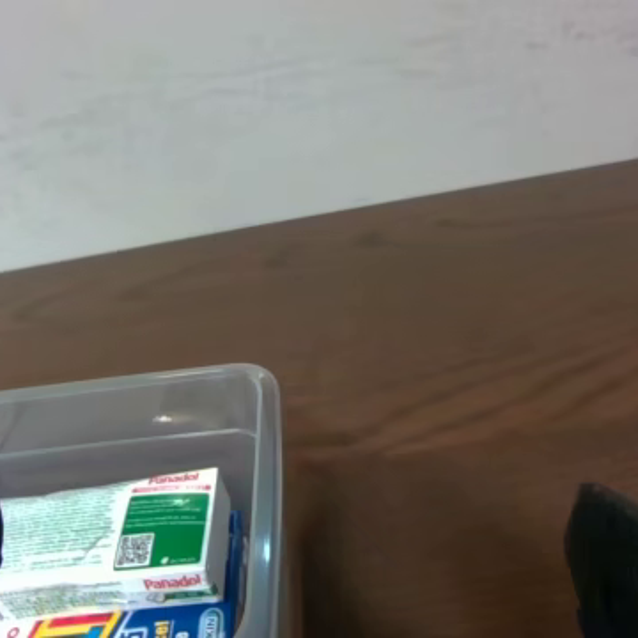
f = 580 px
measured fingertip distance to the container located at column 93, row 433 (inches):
7.7
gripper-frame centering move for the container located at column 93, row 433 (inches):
left 3.5, down 3.5
